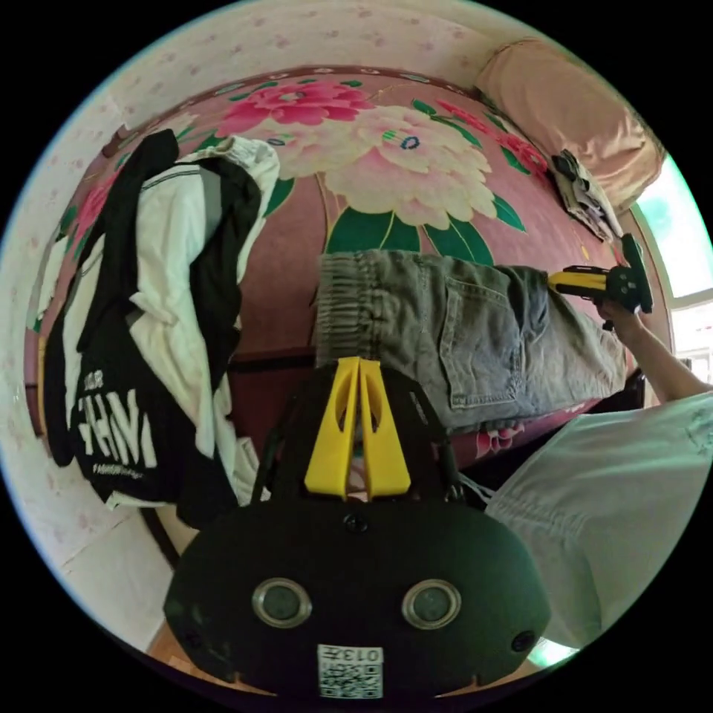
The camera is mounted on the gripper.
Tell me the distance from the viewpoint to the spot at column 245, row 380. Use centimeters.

Its depth is about 24.4 cm.

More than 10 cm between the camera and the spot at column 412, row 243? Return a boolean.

True

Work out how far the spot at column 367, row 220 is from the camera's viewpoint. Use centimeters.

Looks like 28.6 cm.

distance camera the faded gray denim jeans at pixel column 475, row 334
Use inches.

The camera is 9.3 in from the faded gray denim jeans at pixel column 475, row 334.

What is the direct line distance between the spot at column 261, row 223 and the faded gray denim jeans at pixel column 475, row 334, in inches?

Close to 13.7 in.

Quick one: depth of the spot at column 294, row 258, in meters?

Roughly 0.265 m from the viewpoint.

